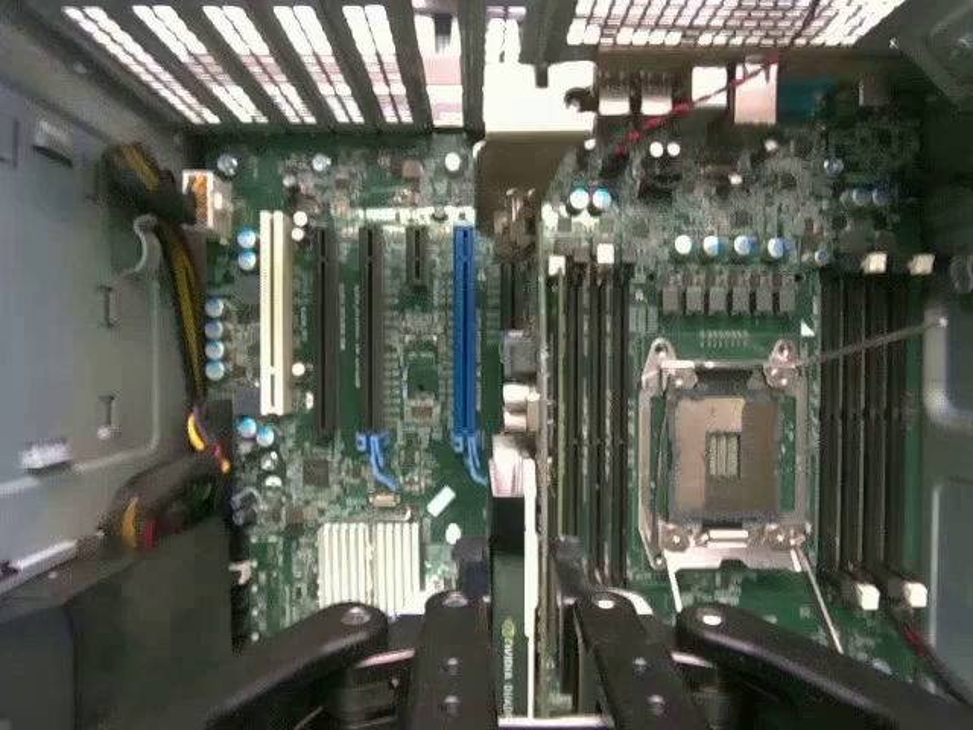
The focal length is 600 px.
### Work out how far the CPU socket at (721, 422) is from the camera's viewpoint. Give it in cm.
26.6 cm.

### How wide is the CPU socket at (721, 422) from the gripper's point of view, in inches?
2.9 in.

